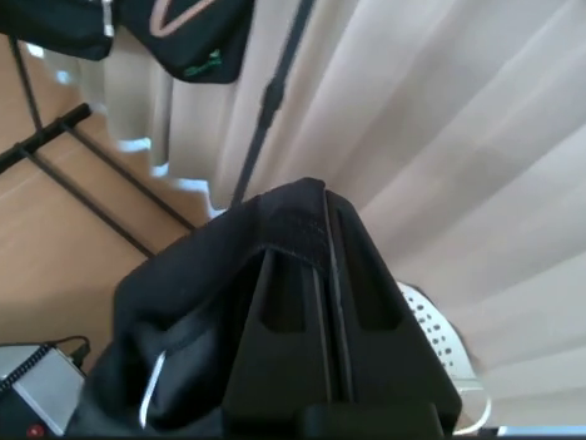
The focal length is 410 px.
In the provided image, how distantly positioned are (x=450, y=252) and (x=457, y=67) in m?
0.443

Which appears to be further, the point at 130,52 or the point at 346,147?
the point at 130,52

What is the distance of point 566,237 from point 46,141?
1538mm

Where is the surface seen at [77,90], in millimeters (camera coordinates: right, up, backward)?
(-827, 494, -1548)

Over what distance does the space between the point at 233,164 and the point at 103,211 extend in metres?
0.493

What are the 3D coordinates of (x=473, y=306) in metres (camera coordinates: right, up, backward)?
(0.463, -0.221, -1.054)

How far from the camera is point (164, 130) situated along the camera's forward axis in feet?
4.175

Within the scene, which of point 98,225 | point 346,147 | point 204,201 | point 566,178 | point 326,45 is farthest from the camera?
point 204,201

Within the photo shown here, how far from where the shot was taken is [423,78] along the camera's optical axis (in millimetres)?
750

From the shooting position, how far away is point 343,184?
1061mm

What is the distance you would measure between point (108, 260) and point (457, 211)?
1.032m

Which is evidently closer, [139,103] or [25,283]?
[25,283]

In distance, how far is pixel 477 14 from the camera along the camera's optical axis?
62.5cm

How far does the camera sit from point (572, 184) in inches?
26.91

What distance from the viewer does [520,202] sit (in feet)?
2.495

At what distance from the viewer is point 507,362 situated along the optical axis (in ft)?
3.539

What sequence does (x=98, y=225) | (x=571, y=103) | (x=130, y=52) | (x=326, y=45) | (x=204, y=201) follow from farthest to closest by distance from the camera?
(x=204, y=201), (x=98, y=225), (x=130, y=52), (x=326, y=45), (x=571, y=103)

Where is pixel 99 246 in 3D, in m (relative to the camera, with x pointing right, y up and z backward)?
(-0.618, -0.084, -1.298)

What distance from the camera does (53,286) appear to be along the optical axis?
1203 mm

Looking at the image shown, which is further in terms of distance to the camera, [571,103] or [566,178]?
[566,178]

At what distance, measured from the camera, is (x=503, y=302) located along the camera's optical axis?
968mm

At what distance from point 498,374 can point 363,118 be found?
2.588ft

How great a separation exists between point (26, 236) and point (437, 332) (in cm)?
127.2
